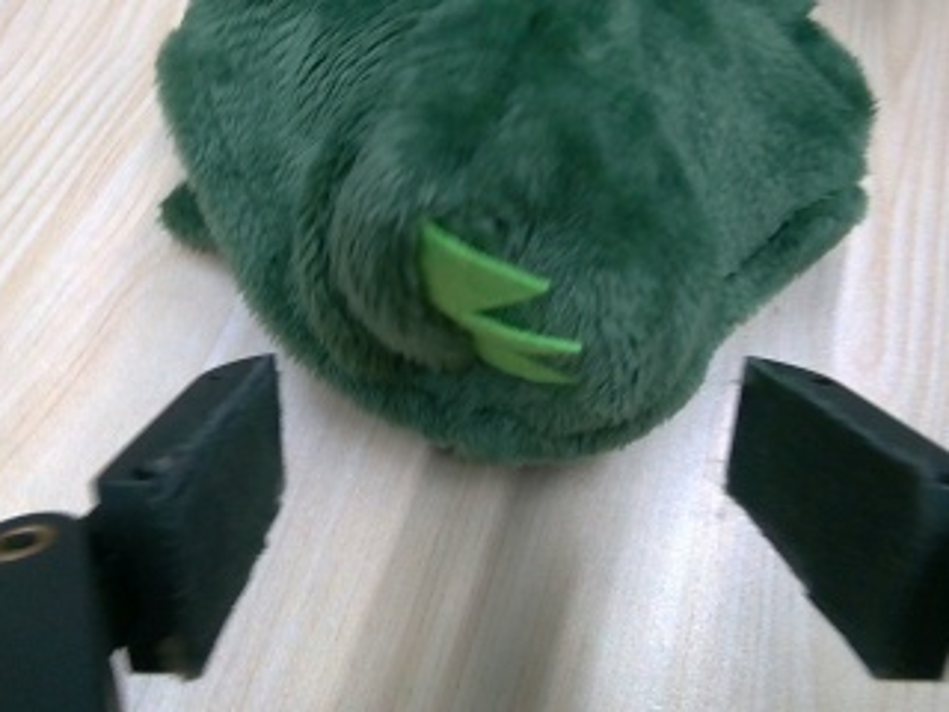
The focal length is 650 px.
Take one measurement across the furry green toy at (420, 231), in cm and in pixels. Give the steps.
True size ≈ 16.2 cm
Opposite edges: (176, 231), (843, 231)
Size in the image = 843 - 176 = 667 px
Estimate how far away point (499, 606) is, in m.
0.139
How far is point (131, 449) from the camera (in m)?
0.072
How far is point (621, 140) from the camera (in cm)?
10.7
